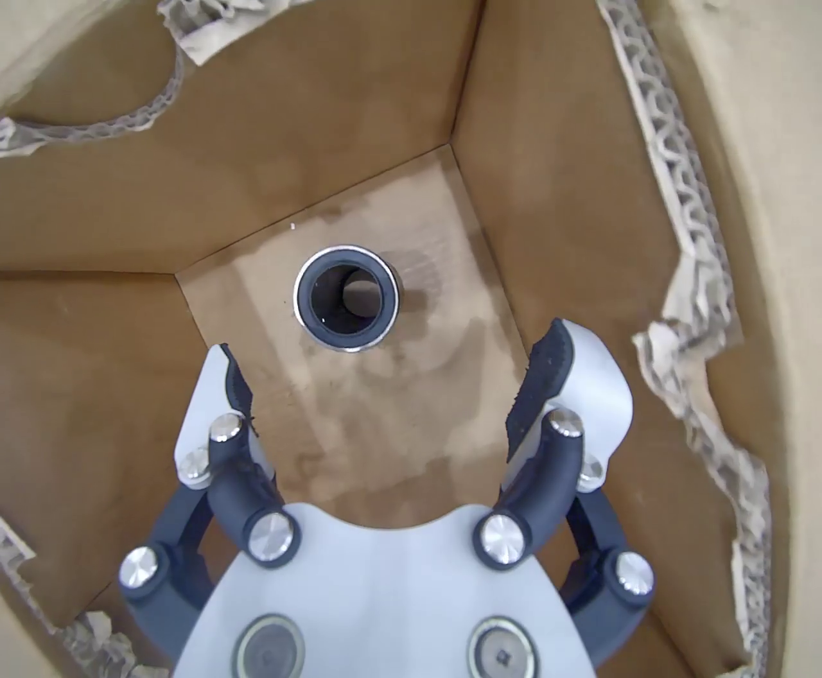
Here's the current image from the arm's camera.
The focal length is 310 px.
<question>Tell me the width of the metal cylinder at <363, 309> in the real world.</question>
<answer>51 millimeters</answer>
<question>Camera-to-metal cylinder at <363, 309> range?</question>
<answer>216 millimeters</answer>
